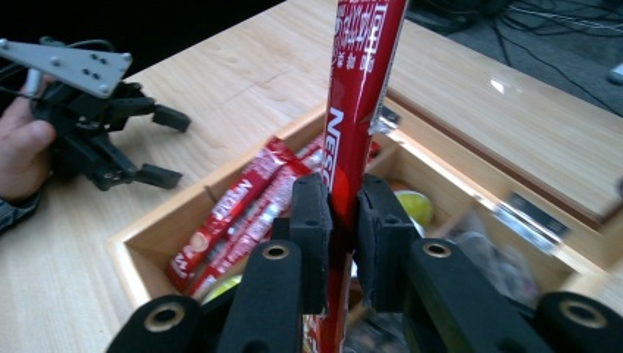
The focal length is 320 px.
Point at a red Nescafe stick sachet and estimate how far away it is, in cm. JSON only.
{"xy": [275, 155], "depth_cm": 24.6}
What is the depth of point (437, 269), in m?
0.06
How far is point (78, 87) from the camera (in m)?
0.26
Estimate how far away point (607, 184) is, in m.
0.30
